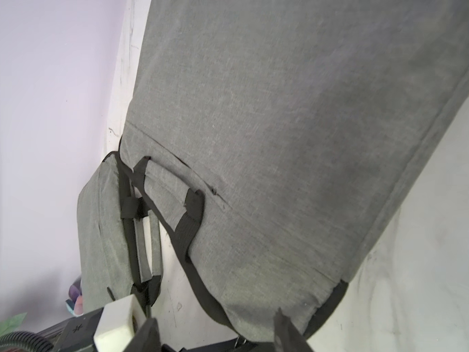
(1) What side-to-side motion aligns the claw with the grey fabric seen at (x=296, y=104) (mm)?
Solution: 57 mm right
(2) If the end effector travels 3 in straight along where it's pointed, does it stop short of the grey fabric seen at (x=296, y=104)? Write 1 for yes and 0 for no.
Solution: 1
